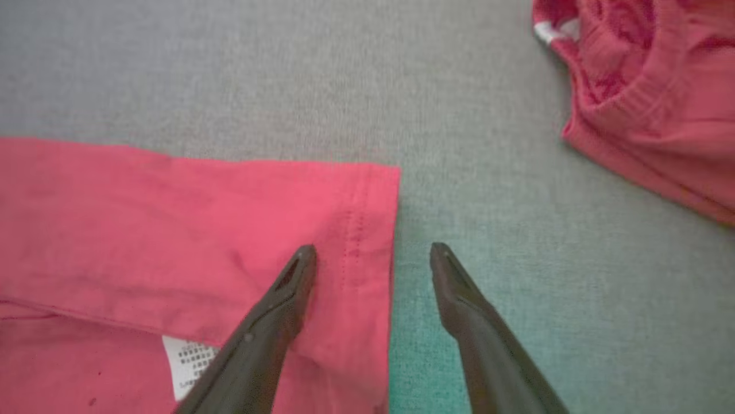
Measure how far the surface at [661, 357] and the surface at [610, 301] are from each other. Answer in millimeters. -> around 34 mm
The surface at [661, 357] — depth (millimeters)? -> around 126 mm
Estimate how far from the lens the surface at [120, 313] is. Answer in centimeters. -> around 10.6 cm
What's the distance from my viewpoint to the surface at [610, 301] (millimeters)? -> around 131 mm
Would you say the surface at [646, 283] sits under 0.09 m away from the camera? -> no
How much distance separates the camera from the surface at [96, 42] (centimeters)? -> around 16.3 cm
